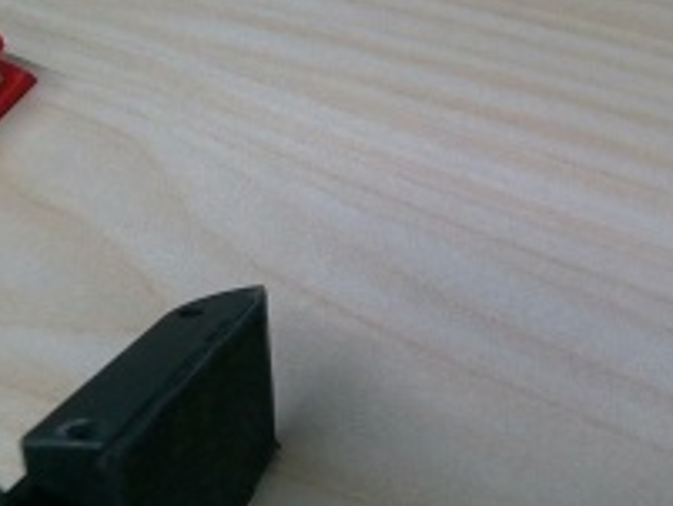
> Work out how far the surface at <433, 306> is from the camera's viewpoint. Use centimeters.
11.0 cm
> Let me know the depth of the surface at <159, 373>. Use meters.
0.072 m
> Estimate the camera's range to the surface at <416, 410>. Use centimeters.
10.2 cm
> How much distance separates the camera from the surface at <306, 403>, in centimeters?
10.6 cm
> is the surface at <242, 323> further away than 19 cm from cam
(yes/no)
no
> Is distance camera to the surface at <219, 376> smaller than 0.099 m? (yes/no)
yes
